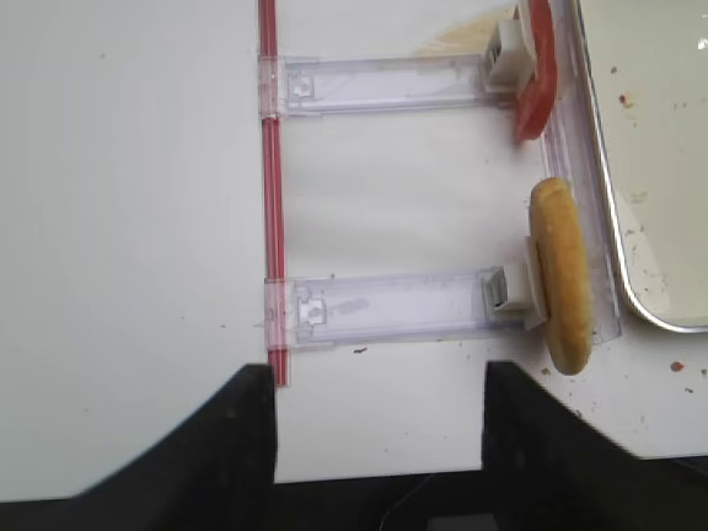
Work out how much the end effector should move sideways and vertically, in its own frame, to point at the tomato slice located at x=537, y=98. In the gripper's frame, pointing the fingers straight at the tomato slice located at x=537, y=98 calls for a shift of 8.5 centimetres to the right and 3.7 centimetres up.
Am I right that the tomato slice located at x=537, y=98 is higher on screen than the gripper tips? Yes.
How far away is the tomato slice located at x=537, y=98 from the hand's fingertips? Right now, the tomato slice located at x=537, y=98 is 23.9 centimetres from the gripper tips.
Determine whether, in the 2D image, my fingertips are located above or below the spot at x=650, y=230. In the 2D image, the fingertips are below the spot at x=650, y=230.
